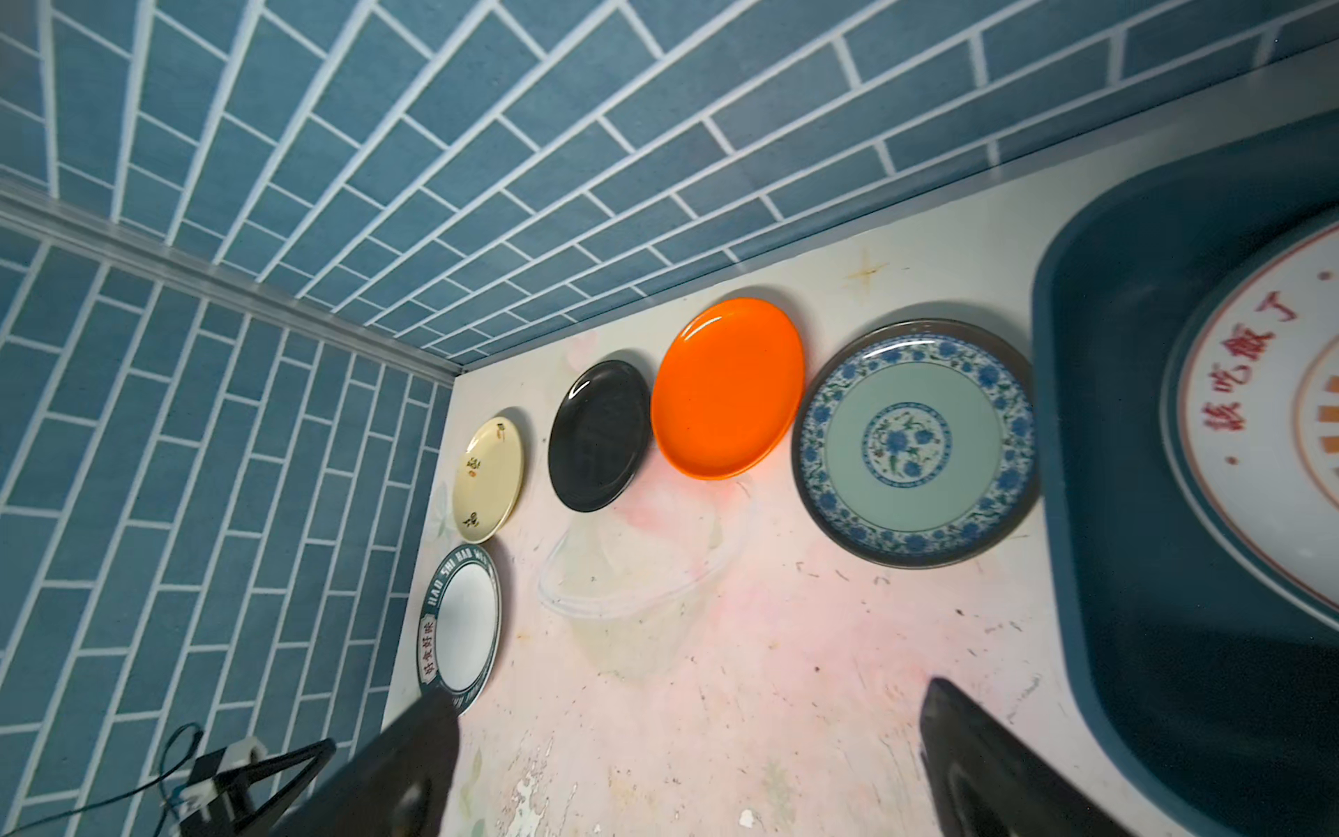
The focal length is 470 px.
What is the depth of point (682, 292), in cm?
50.1
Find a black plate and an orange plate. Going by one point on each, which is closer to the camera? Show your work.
Black plate: pixel (602, 423), depth ~ 49.4 cm
Orange plate: pixel (727, 393), depth ~ 40.9 cm
Comparison: 40.9 < 49.4
Closer to the camera: orange plate
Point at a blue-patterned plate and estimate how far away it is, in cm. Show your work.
Location: (913, 443)
Edges: (904, 322), (923, 567)
Size in the image = sqrt((923 - 904)**2 + (567 - 322)**2) = 246 px
True size ~ 15.0 cm
Distance from the camera = focal length * true size / size in the image = 470 * 15.0 / 246 = 28.7 cm
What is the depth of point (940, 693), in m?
0.089
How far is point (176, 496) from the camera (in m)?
0.551
